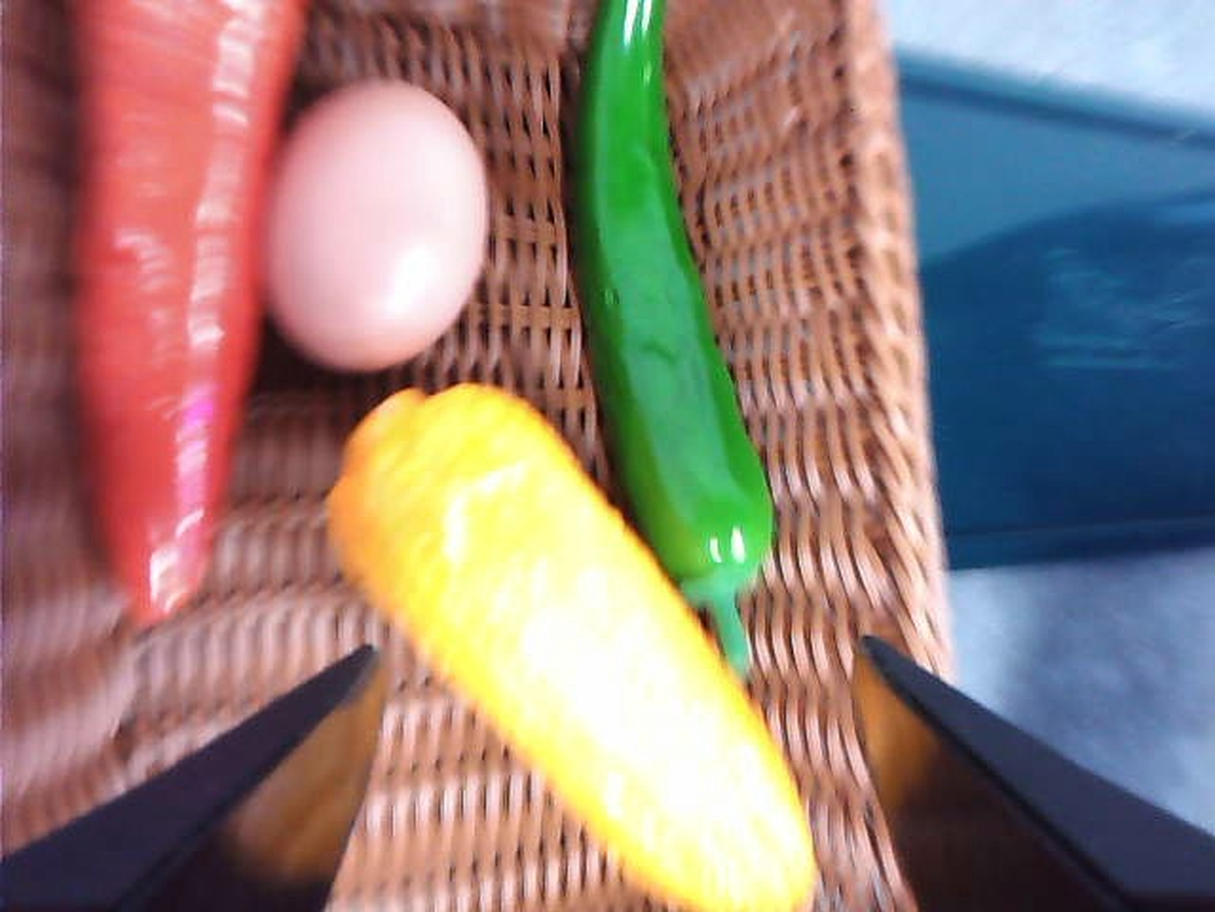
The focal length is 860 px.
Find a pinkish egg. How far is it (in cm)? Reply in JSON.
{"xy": [374, 221], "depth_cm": 16.2}
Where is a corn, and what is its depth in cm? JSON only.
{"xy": [570, 639], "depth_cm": 16.1}
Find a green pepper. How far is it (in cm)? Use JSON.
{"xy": [667, 363], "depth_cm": 19.2}
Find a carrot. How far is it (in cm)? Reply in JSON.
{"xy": [171, 287], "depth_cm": 15.4}
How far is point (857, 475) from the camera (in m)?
0.193
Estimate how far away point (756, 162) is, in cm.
21.3
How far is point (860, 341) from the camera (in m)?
0.193
